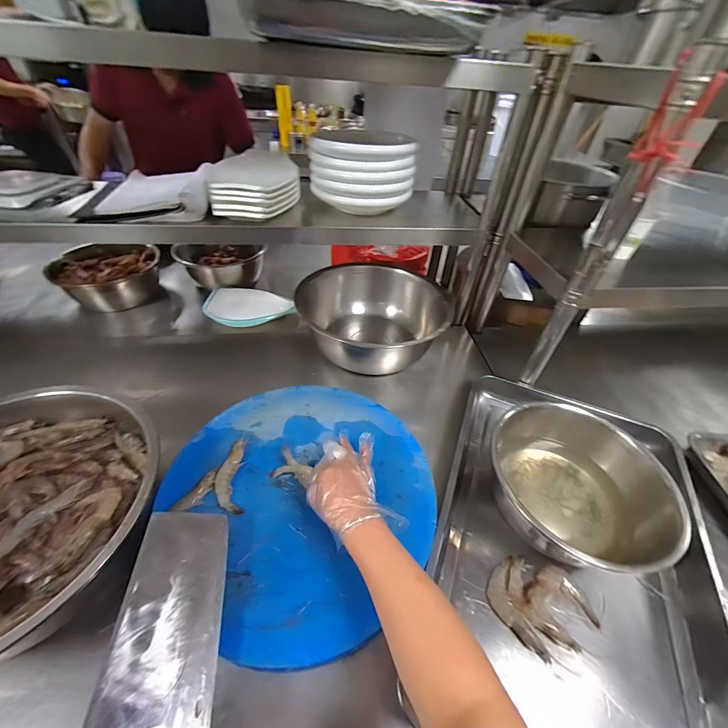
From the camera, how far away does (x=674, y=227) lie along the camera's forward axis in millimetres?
1044

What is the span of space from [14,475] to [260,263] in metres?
0.795

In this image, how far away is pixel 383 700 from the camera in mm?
417

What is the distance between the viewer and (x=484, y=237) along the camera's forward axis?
0.815 m

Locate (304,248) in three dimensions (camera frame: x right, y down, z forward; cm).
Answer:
(-23.2, -44.8, 128.8)

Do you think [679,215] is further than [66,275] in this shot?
Yes

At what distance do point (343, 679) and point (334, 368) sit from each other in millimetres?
612

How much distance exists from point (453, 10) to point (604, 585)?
886 mm

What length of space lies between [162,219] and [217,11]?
878 mm

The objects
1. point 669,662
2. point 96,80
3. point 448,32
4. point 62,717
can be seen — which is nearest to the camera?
point 62,717

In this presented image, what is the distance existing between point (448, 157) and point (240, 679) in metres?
1.193

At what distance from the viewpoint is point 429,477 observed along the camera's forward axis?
21.64 inches

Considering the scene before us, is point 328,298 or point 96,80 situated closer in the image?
point 328,298

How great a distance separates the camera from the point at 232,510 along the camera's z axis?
48.3 cm

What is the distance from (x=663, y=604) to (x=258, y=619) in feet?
1.915

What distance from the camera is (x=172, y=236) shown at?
137.0 cm

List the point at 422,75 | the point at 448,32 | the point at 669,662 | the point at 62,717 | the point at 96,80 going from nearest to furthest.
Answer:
the point at 62,717 → the point at 669,662 → the point at 448,32 → the point at 422,75 → the point at 96,80

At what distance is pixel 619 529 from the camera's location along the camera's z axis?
535mm

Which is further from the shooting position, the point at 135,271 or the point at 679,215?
the point at 679,215

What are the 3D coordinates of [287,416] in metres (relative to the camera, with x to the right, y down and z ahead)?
(-0.143, 0.098, 0.622)

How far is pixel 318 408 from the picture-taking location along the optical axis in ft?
2.103

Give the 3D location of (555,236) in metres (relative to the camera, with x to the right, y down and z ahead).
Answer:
(0.514, -0.340, 0.887)

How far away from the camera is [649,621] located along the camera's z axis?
476 mm
